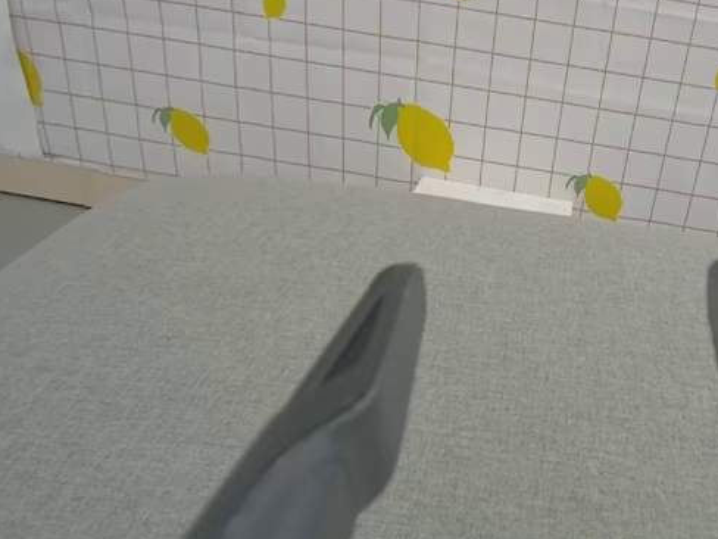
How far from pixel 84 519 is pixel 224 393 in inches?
2.86

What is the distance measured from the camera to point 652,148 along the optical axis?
91.4 centimetres

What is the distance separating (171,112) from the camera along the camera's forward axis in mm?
1115

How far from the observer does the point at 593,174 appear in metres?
0.960

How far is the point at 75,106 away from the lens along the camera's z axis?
1.157 meters

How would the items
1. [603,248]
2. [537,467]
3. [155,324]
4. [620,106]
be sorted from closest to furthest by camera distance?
[537,467]
[155,324]
[603,248]
[620,106]

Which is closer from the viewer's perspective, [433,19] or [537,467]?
[537,467]

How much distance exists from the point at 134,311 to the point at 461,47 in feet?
2.160

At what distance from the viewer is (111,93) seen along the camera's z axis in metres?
1.126

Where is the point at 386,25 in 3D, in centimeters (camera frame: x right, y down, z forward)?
(3.5, -31.8, 94.9)

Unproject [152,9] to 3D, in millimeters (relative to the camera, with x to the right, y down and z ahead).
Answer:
(-269, -348, 1038)

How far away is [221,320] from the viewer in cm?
38.9

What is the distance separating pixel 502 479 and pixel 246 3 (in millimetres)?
853

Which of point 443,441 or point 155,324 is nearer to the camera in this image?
point 443,441

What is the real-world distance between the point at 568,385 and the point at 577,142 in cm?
68.6

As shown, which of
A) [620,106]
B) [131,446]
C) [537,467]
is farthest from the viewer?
[620,106]

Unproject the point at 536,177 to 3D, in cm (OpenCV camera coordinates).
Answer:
(24.4, -13.0, 98.9)

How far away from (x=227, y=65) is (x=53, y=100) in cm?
28.3

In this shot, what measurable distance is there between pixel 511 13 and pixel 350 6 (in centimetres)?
20.8

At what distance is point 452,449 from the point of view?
0.299 meters

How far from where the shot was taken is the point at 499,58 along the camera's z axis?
0.921 m

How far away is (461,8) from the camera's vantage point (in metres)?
0.905

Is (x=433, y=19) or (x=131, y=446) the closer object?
(x=131, y=446)
